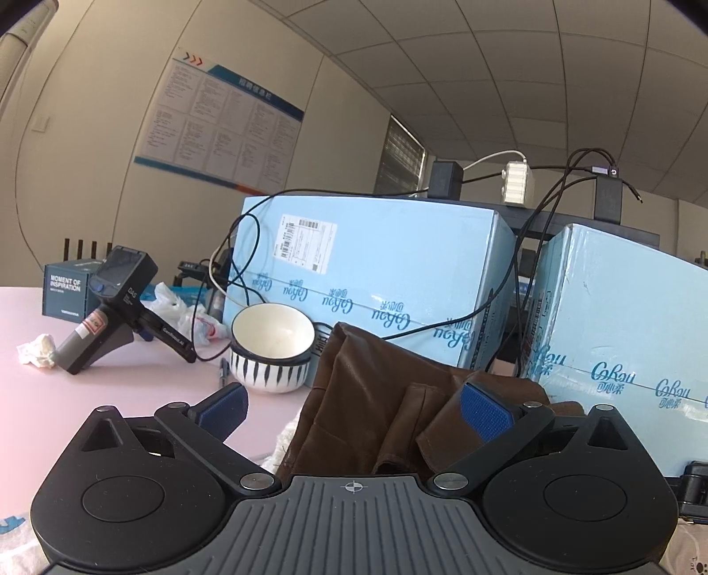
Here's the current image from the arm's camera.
How far from the camera would you say the point at [332, 422] is? Answer in a sentence. The z-distance from the camera to the point at [332, 422] is 0.182 m.
Between the light-blue cartons at [398, 274] and the point at [425, 442], which is nearer the lens? Answer in a sentence. Don't guess: give "none" if it isn't shown. Looking at the point at [425, 442] and the light-blue cartons at [398, 274], what sits nearer the lens is the point at [425, 442].
